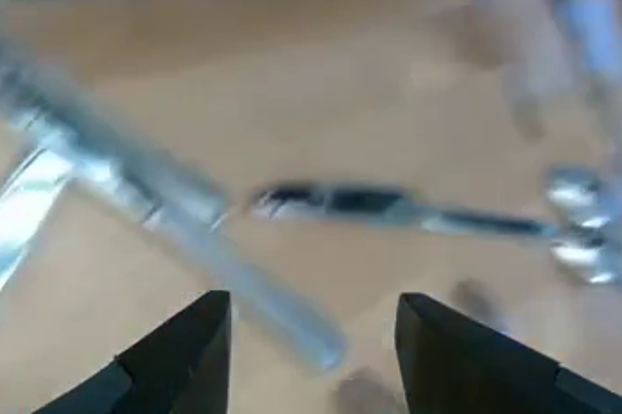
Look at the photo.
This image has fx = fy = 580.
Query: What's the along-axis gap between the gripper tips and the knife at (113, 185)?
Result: 12.8 cm
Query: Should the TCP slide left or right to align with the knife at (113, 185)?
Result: left
